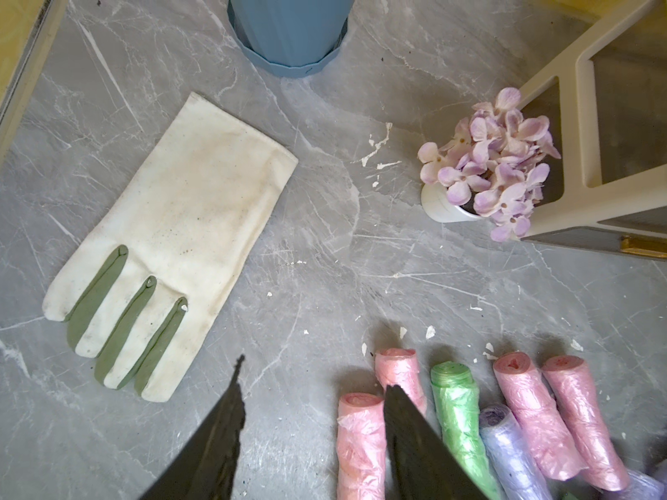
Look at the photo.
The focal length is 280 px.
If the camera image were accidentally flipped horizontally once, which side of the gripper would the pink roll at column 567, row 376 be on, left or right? left
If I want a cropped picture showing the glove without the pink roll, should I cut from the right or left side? right
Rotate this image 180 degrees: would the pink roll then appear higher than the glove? yes
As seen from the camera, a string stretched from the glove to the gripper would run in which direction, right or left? right
